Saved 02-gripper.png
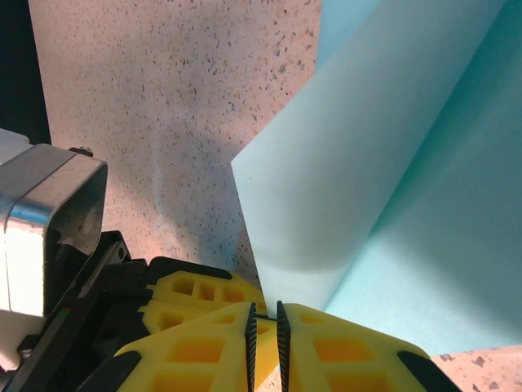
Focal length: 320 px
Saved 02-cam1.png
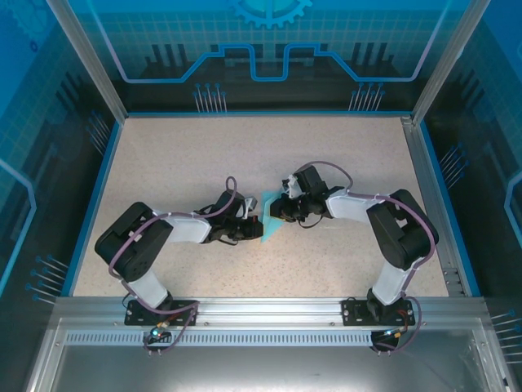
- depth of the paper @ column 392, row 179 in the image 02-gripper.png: 10 centimeters
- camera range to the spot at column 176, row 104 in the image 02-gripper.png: 20 centimeters
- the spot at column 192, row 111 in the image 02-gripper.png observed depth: 19 centimeters
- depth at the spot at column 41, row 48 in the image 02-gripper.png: 46 centimeters
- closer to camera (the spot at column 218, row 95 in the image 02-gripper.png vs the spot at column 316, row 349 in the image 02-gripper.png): the spot at column 316, row 349 in the image 02-gripper.png
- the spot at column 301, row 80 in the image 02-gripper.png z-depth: 12 centimeters
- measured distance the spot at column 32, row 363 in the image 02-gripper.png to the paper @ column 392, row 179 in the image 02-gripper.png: 14 centimeters
